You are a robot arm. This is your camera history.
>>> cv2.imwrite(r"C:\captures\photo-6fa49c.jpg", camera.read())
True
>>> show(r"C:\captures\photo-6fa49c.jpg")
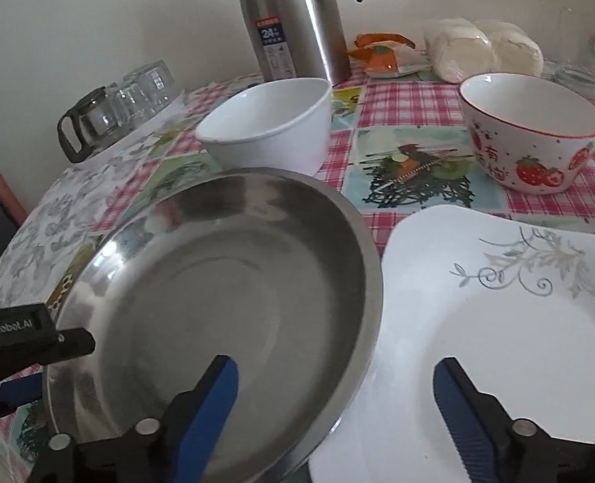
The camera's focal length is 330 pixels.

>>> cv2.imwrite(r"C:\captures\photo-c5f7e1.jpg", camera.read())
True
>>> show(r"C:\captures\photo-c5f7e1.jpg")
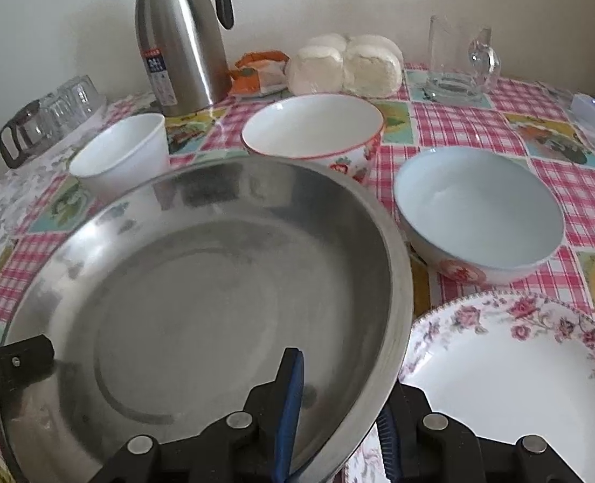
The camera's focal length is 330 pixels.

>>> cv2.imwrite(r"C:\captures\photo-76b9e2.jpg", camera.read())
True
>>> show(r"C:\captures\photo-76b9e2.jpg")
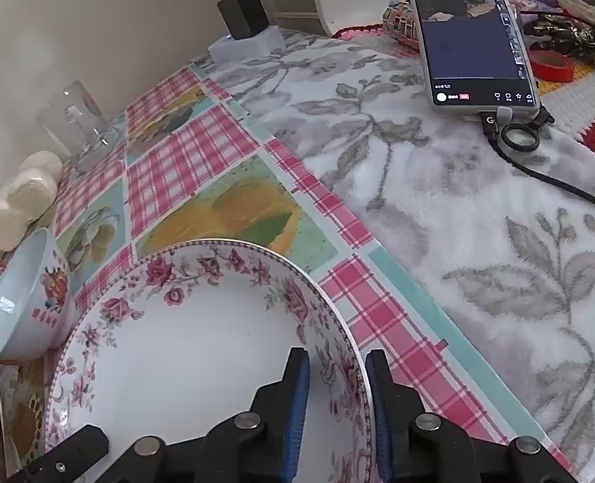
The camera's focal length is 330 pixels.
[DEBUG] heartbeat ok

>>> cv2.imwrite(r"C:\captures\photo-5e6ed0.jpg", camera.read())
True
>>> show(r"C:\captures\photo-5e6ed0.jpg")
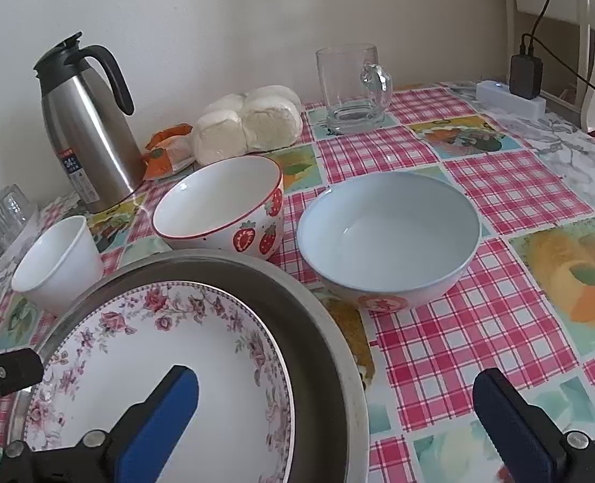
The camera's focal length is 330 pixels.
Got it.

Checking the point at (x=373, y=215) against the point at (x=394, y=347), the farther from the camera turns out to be the point at (x=373, y=215).
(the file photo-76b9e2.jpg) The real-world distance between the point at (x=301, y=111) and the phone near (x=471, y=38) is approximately 14.6 centimetres.
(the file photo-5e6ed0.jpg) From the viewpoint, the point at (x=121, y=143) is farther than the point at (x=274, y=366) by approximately 30.5 centimetres.
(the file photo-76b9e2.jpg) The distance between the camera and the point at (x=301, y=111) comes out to 25.9 centimetres.
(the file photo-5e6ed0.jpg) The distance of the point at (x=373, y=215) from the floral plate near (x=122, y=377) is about 21.1 centimetres.
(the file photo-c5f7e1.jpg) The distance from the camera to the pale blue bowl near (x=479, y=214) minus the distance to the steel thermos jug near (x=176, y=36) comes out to -18.0 centimetres.
